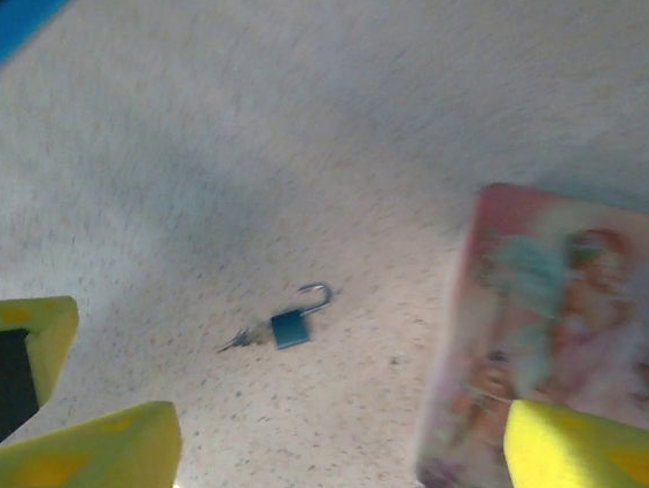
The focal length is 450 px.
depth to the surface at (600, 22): 15.1 inches
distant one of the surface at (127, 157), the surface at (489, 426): the surface at (127, 157)
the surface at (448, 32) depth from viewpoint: 15.6 inches
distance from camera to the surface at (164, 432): 3.4 inches
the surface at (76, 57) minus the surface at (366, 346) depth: 4.4 inches
